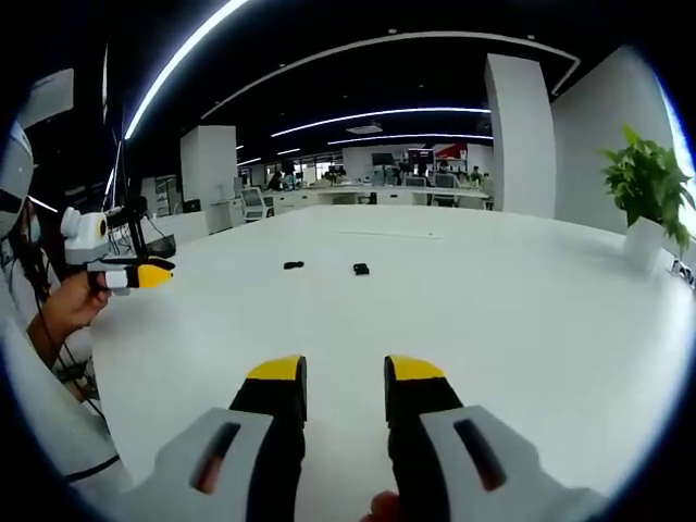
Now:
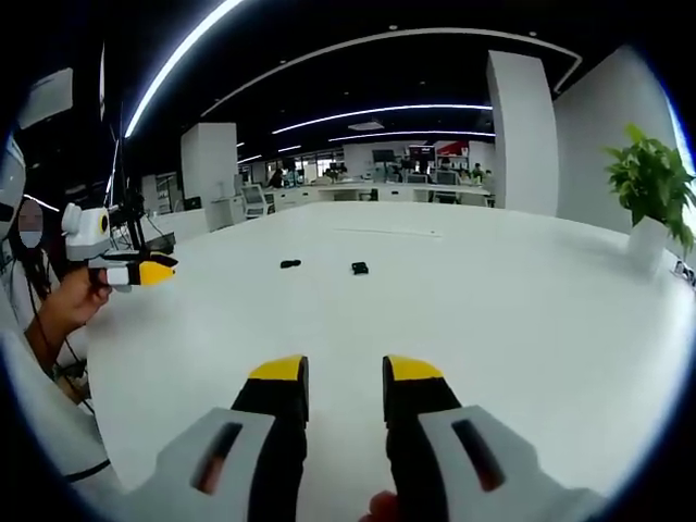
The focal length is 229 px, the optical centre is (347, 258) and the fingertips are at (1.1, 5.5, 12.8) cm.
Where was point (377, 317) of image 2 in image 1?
[378, 315]
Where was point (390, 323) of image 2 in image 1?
[391, 321]
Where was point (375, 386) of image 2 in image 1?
[376, 386]
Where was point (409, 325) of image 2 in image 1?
[408, 323]
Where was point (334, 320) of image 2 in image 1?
[336, 318]
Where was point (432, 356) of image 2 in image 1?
[433, 356]
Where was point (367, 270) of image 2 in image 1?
[368, 271]
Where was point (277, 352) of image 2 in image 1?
[276, 353]
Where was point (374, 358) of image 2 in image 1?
[374, 359]
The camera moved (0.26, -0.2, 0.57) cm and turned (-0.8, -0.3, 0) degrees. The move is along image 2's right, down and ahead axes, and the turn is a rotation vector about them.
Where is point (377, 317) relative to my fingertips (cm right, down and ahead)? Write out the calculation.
Match in image 1: (378, 315)
Lens distortion: small
Corrected for the turn = (378, 315) rotated by (0.8, 0.3, 0) degrees = (379, 312)
Disparity in y = 312 − 317 = -5 px, too small to triangulate
Estimated depth ≈ 21.6 cm
Right of the camera ≈ 2.9 cm
Down from the camera ≈ 5.7 cm
Offset = (right, down, depth) − fingertips = (2.9, 5.7, 21.6) − (1.1, 5.5, 12.8) = (1.8, 0.2, 8.8) cm
If I closed now, would that point be between the fingertips? no
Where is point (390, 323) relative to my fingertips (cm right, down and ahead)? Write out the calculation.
Match in image 1: (391, 321)
Lens distortion: small
Corrected for the turn = (391, 321) rotated by (0.8, 0.3, 0) degrees = (392, 318)
Disparity in y = 318 − 323 = -5 px, too small to triangulate
Estimated depth ≈ 20.4 cm
Right of the camera ≈ 4.0 cm
Down from the camera ≈ 6.0 cm
Offset = (right, down, depth) − fingertips = (4.0, 6.0, 20.4) − (1.1, 5.5, 12.8) = (2.9, 0.5, 7.6) cm
If I closed now, would that point be between the fingertips? no
